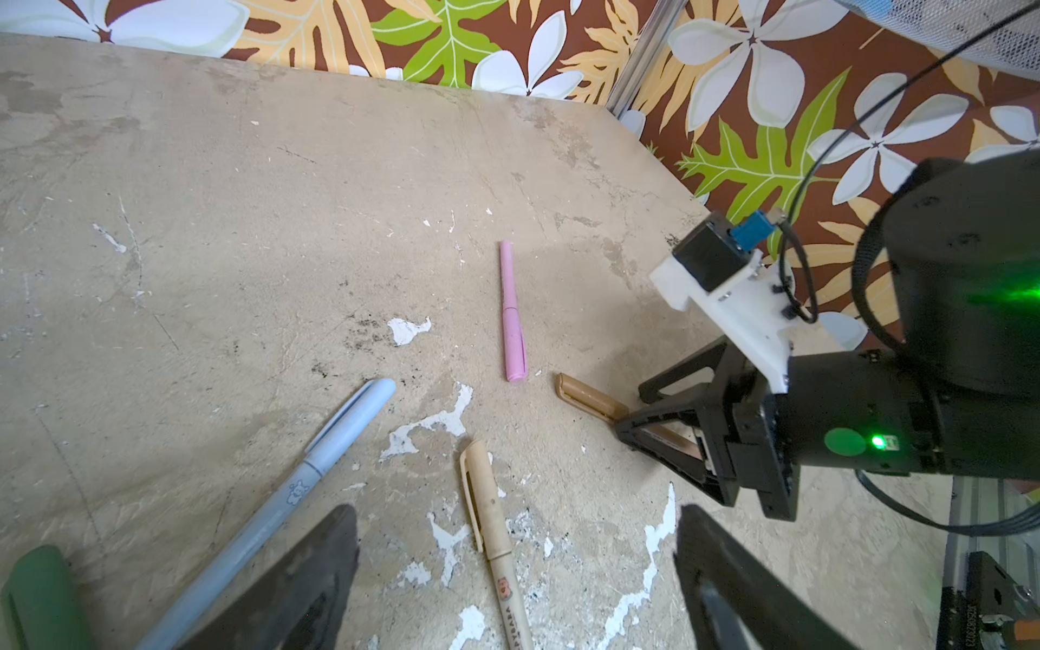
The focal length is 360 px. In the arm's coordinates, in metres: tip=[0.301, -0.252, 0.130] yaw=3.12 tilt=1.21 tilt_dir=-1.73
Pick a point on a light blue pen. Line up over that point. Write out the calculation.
Light blue pen: pixel (363, 407)
Spot straight below the gripper: (426, 595)
Gap right in the image ≈ -0.050 m
Gap up in the image ≈ 0.077 m
Image right, in the arm's axes = (cos(yaw), sin(yaw)) = (cos(3.12), sin(3.12)) = (-1.000, 0.022)
Image up, in the arm's axes = (-sin(yaw), cos(yaw)) = (-0.022, -1.000)
Move = gap right · image right + gap up · image up = -0.050 · (-1.000, 0.022) + 0.077 · (-0.022, -1.000) = (0.048, -0.078) m
Goal = tip + move = (0.301, -0.252) + (0.048, -0.078) = (0.349, -0.330) m
Distance to move = √(0.048² + (-0.078)²) = 0.092 m
Lined up to begin with (within 0.02 m)? 0.092 ≥ 0.02, so no
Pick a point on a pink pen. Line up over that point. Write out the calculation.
Pink pen: pixel (511, 312)
Spot straight below the gripper: (426, 595)
Gap right in the image ≈ 0.035 m
Gap up in the image ≈ 0.169 m
Image right, in the arm's axes = (cos(yaw), sin(yaw)) = (cos(3.12), sin(3.12)) = (-1.000, 0.022)
Image up, in the arm's axes = (-sin(yaw), cos(yaw)) = (-0.022, -1.000)
Move = gap right · image right + gap up · image up = 0.035 · (-1.000, 0.022) + 0.169 · (-0.022, -1.000) = (-0.039, -0.168) m
Goal = tip + move = (0.301, -0.252) + (-0.039, -0.168) = (0.262, -0.420) m
Distance to move = √((-0.039)² + (-0.168)²) = 0.172 m
Lined up to begin with (within 0.02 m)? 0.172 ≥ 0.02, so no
